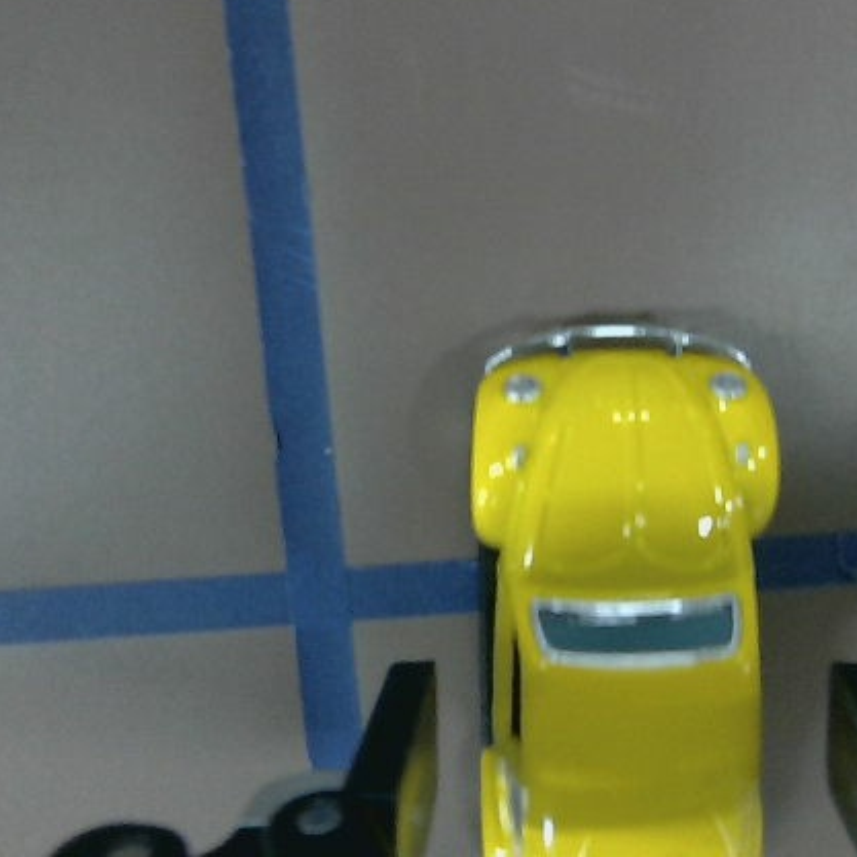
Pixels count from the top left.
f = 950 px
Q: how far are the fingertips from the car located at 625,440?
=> ~5.0 cm
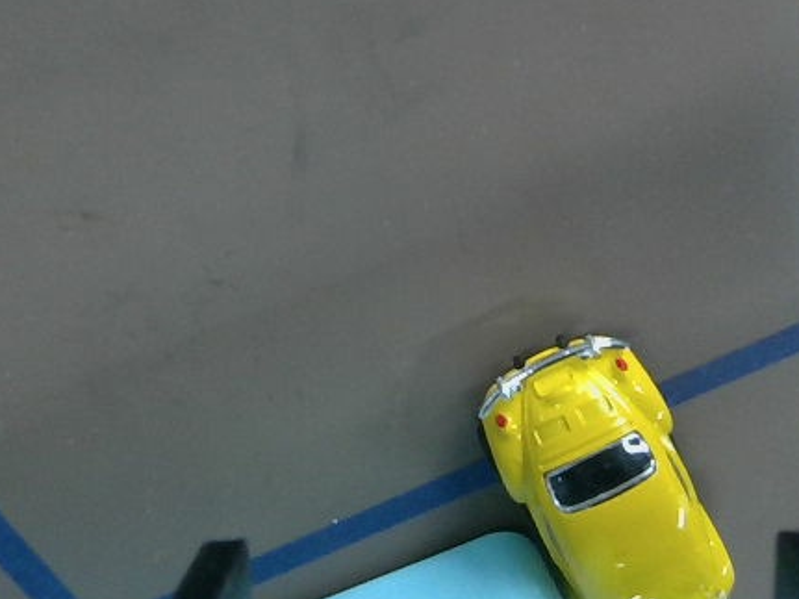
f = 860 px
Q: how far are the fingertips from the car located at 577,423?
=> ~5.5 cm
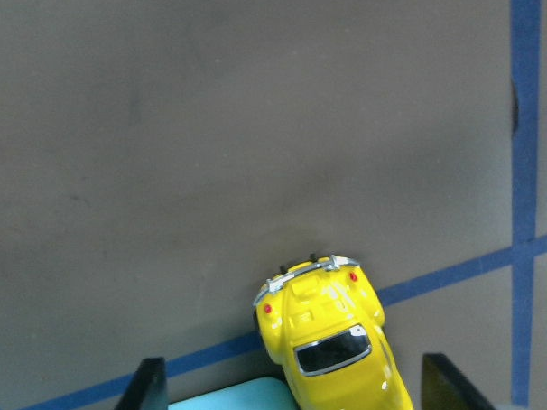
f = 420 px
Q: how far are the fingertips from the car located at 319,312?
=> ~2.8 cm
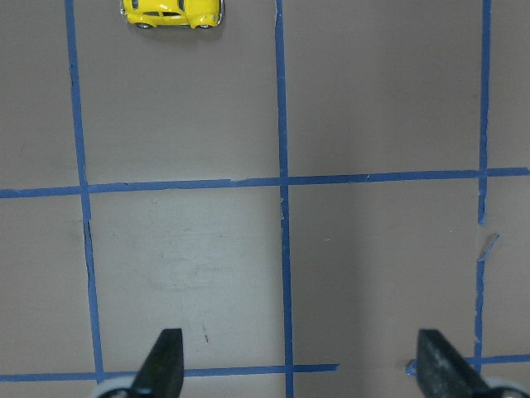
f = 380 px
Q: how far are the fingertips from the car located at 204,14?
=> ~37.9 cm
